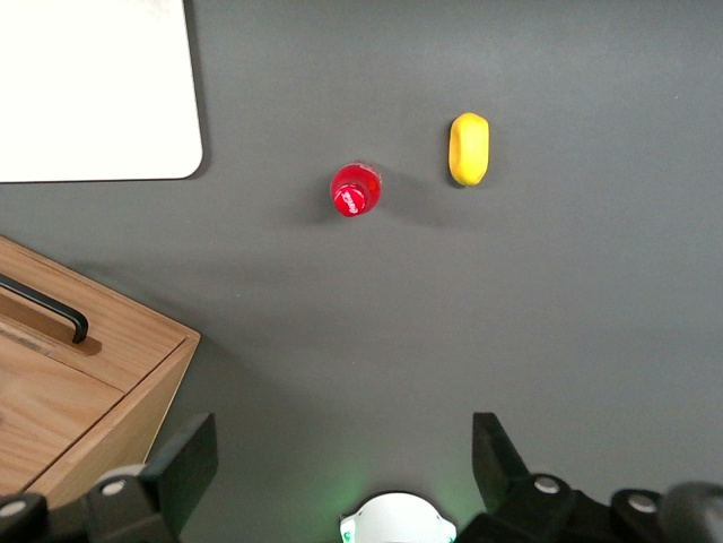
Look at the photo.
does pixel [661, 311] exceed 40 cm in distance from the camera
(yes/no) yes
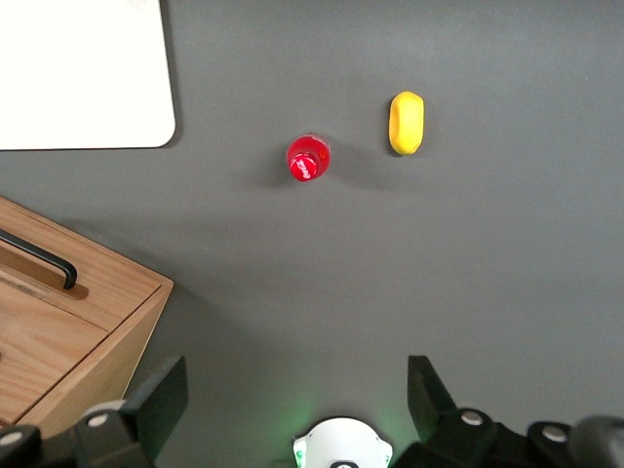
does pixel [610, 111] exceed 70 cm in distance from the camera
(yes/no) no
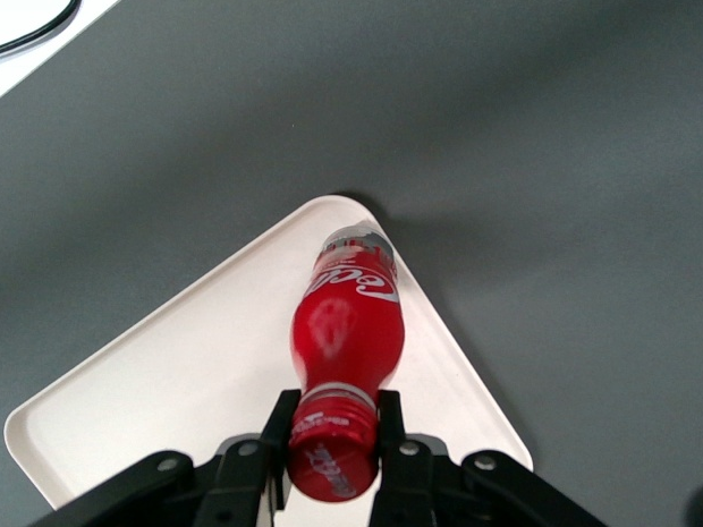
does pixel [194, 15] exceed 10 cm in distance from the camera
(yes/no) yes
